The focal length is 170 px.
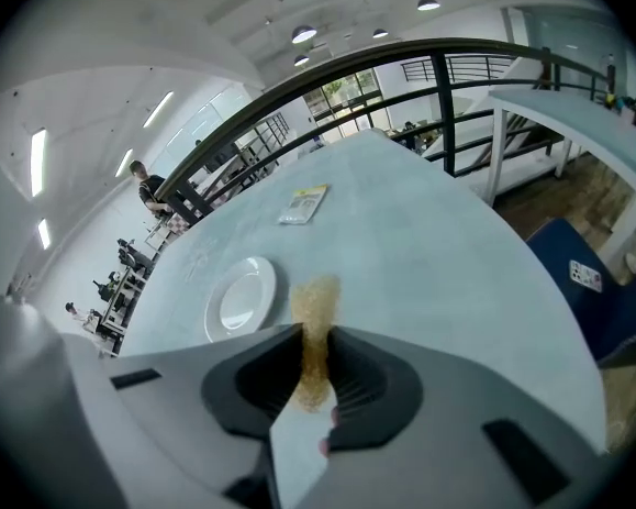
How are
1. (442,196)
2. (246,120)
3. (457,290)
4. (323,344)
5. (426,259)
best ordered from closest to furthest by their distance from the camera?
(323,344) → (457,290) → (426,259) → (442,196) → (246,120)

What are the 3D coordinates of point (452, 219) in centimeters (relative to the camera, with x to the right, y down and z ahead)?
(17.1, -4.3, 17.6)

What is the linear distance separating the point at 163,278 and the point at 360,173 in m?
0.806

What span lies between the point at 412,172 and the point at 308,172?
28.6cm

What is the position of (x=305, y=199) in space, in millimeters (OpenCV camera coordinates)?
(-26, -117, 340)

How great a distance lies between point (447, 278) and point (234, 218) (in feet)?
1.790

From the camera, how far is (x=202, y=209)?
86.3cm

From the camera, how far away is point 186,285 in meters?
0.393

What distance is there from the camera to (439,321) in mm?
129

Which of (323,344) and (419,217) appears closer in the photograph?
(323,344)

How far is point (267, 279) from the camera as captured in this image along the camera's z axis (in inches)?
9.69

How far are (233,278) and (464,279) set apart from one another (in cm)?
34.0

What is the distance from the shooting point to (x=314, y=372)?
3.99 inches

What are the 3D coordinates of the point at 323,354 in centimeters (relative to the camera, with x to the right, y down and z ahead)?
(0.4, 6.6, 10.1)

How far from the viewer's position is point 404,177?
256mm

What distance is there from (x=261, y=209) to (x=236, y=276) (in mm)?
214

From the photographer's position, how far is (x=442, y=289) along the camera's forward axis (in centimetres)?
14.3

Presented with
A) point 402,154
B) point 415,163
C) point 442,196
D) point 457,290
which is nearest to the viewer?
point 457,290

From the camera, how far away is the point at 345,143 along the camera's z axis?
46.3cm

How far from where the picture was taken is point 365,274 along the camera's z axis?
0.191 metres

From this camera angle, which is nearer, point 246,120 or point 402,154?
point 402,154

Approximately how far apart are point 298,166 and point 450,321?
555 mm

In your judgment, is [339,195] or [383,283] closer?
[383,283]
